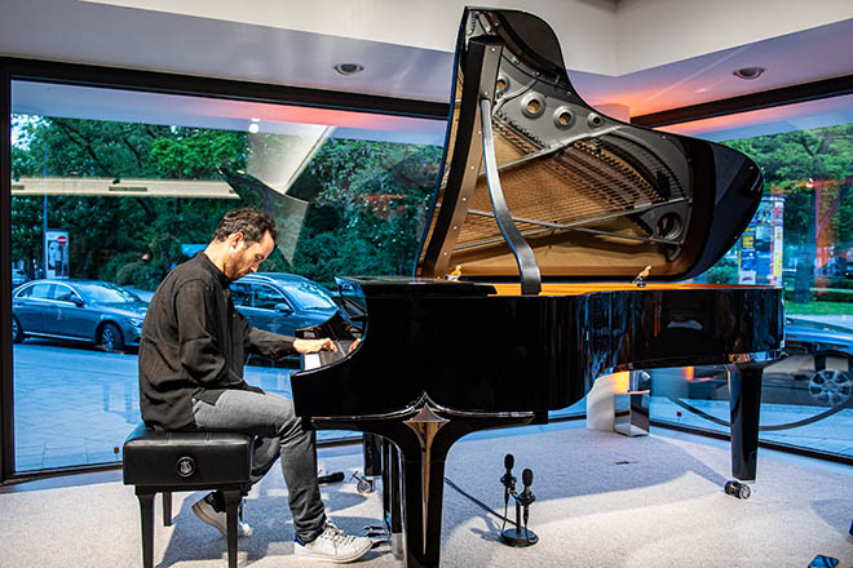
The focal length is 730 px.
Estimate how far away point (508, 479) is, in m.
3.062
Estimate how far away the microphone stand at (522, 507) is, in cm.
304.5
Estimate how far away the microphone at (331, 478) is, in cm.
388.9
